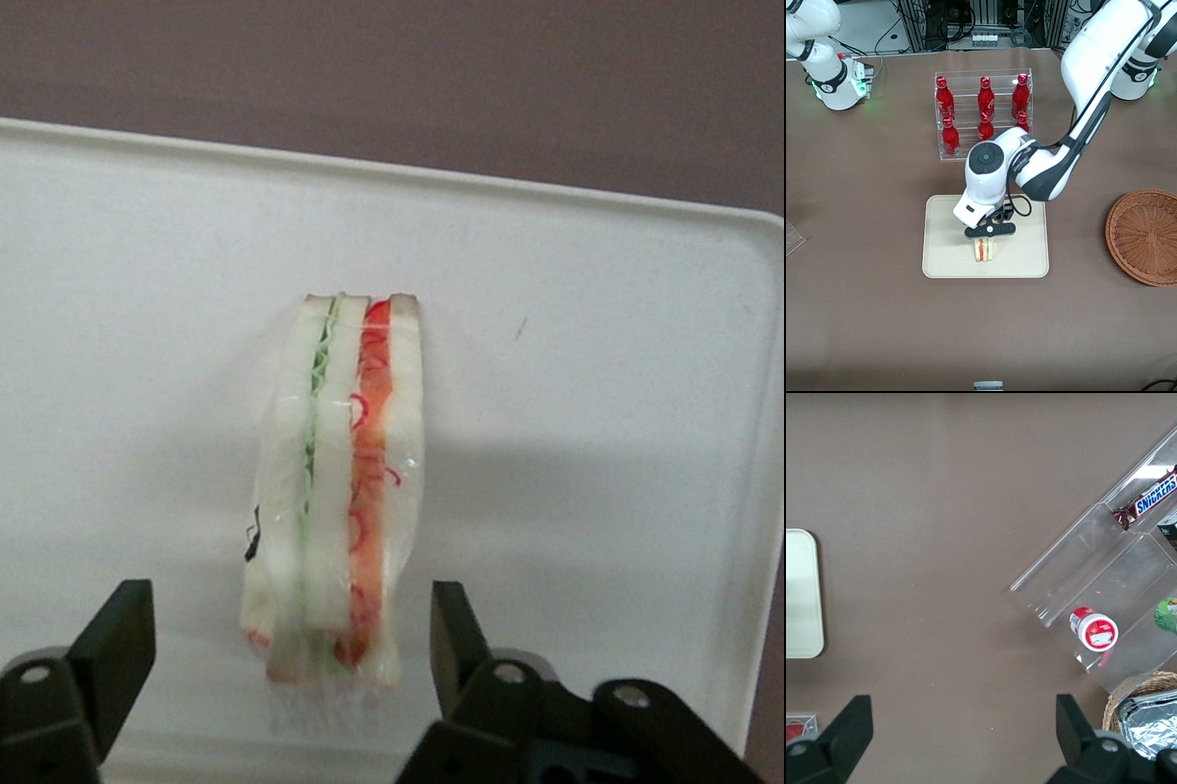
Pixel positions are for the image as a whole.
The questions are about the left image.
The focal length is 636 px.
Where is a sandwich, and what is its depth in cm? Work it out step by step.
Location: (334, 497)
Edge pixels: (256, 476), (421, 500)
Span in the image = sqrt((421 - 256)^2 + (500 - 476)^2) = 167 px
Physical span ≈ 4.9 cm
Distance from the camera = focal length * physical span / span in the image = 636 * 4.9 / 167 = 18.7 cm
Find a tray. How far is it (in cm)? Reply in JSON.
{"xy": [29, 343], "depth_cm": 25.3}
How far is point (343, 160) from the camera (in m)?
0.249
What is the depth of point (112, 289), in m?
0.252
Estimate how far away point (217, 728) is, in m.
0.270
